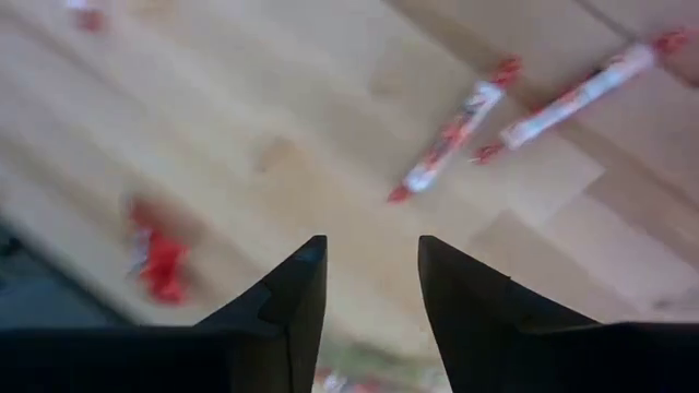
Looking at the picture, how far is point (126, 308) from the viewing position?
0.310 meters

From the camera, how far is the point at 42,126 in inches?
10.15

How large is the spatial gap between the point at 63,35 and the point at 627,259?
35.3 cm

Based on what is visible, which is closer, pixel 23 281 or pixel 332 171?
pixel 332 171

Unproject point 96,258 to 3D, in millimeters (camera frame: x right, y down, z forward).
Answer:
(-211, 54, 295)

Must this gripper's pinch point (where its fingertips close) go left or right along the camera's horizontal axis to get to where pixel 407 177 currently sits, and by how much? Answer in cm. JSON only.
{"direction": "right", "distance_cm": 2.3}

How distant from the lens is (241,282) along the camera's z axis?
0.260m

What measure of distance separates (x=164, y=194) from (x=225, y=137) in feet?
0.235

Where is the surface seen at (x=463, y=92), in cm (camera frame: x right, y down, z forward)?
(5.6, -5.0, 17.2)

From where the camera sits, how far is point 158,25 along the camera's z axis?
20.3cm

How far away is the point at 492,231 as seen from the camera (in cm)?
19.4

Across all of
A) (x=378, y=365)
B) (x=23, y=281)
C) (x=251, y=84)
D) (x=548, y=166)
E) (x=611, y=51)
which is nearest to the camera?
(x=611, y=51)

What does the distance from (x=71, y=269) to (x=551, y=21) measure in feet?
1.295

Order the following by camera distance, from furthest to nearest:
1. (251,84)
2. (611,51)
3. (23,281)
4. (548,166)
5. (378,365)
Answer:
(23,281) → (378,365) → (251,84) → (548,166) → (611,51)

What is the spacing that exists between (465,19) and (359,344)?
21.2 centimetres

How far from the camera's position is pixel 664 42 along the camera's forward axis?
144mm

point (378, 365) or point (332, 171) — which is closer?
point (332, 171)

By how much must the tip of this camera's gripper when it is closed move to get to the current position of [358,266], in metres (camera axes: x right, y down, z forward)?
(-0.003, 0.028, 0.118)

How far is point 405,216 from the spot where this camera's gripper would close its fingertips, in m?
0.099

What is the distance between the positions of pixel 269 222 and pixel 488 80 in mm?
153

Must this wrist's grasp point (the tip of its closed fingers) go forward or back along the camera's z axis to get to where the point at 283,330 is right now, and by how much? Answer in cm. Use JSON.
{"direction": "back", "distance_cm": 5.3}

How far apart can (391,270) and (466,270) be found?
14.4 centimetres

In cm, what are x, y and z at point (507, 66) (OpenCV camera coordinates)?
(7.4, -5.9, 16.3)

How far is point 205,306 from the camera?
281 millimetres

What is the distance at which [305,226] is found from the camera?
8.93 inches

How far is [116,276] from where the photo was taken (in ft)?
0.973

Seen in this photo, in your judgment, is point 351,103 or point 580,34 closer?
point 580,34
